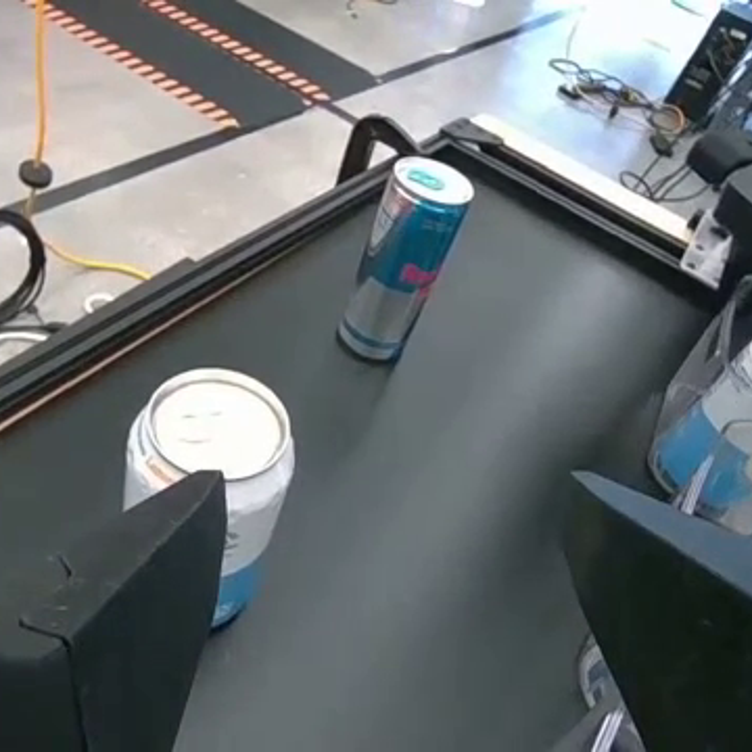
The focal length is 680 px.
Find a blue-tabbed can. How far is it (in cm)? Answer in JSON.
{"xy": [427, 195], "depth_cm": 41.1}
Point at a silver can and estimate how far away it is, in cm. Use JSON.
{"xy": [214, 420], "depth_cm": 26.1}
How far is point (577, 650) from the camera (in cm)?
37.6
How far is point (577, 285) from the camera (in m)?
0.66
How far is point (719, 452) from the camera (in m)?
0.43
